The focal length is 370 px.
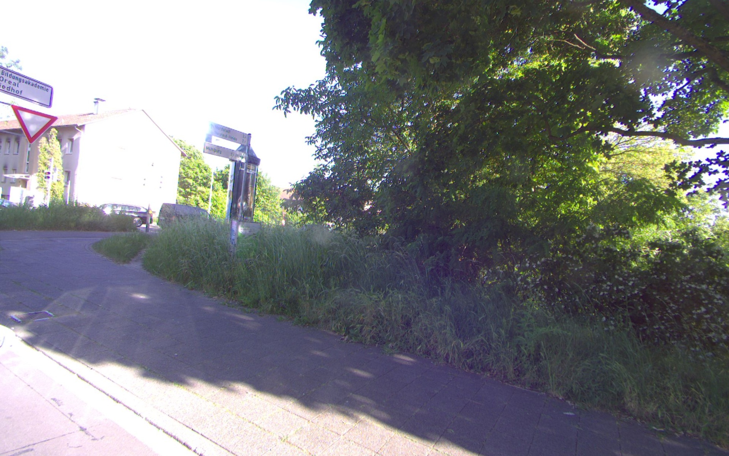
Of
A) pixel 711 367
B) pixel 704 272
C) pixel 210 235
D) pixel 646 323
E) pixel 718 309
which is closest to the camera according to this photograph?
pixel 711 367

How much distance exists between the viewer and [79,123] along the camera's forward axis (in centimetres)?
3298

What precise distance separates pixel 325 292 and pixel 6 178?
48.5m

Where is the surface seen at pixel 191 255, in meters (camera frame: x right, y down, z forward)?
(-3.53, 0.33, 7.57)

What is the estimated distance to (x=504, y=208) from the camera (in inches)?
259

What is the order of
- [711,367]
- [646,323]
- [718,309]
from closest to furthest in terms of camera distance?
[711,367]
[718,309]
[646,323]

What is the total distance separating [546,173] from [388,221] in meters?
7.89

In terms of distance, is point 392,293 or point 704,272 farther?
point 704,272

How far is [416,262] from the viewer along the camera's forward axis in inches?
340

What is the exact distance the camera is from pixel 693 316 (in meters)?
5.71

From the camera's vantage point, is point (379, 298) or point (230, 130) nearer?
point (379, 298)

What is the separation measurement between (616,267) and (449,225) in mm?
4083

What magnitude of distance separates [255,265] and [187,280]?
1354mm

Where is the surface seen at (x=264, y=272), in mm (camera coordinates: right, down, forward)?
(-1948, 631, 7167)

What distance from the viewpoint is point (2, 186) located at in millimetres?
38584

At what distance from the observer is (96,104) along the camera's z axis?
37406mm

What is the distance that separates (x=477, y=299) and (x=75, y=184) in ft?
125

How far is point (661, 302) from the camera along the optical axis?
5890 mm

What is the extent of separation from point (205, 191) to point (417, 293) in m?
38.3

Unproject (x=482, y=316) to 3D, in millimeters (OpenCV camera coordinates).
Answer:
(1574, 1023, 5098)

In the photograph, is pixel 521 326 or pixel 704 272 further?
pixel 704 272

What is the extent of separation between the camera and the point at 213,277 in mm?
6851

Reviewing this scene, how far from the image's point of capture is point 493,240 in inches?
273
